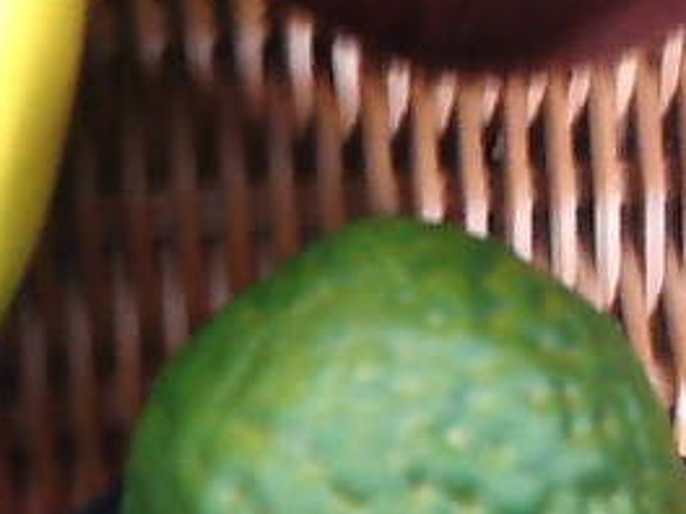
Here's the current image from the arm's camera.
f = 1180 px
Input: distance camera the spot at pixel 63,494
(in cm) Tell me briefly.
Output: Roughly 13.9cm from the viewpoint.
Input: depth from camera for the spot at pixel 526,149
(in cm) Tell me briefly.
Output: Depth: 13.5cm.
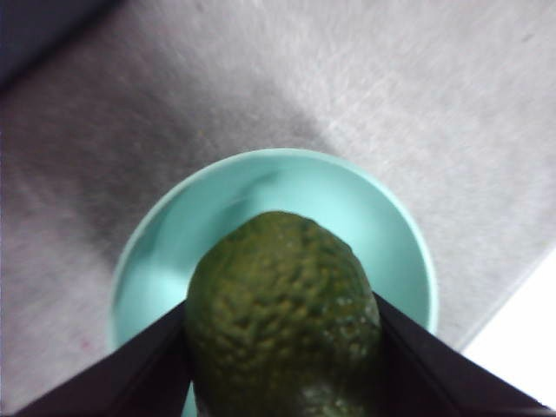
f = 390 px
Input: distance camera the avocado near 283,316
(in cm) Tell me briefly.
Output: Roughly 8.1cm from the viewpoint.
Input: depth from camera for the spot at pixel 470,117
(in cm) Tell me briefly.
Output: Depth: 21.7cm.
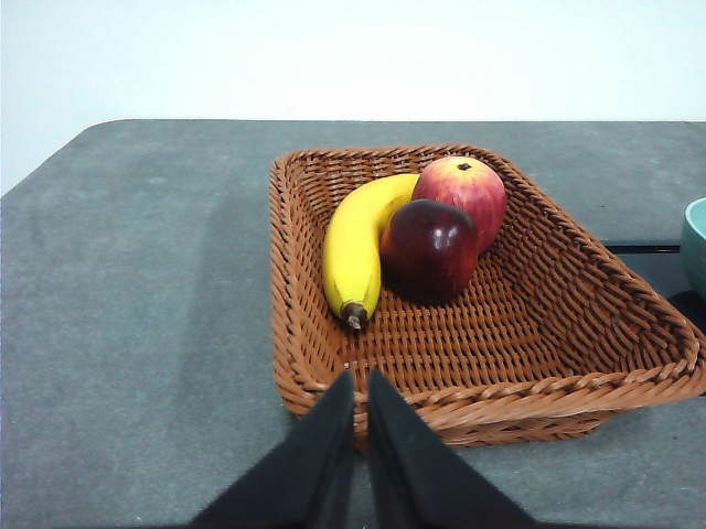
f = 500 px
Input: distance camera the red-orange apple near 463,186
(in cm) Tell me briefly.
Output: Roughly 34.2cm from the viewpoint.
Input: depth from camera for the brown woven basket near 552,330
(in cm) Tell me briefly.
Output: Depth: 30.2cm.
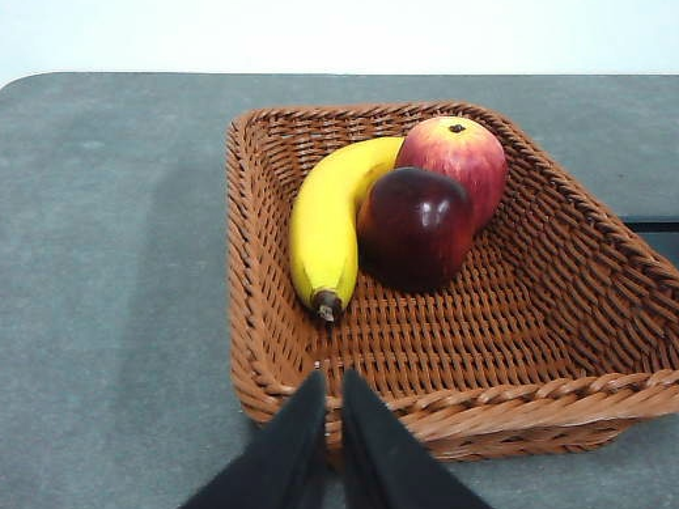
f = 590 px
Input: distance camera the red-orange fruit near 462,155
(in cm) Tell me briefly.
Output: Roughly 34.1cm from the viewpoint.
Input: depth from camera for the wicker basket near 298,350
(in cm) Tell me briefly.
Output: Depth: 27.0cm.
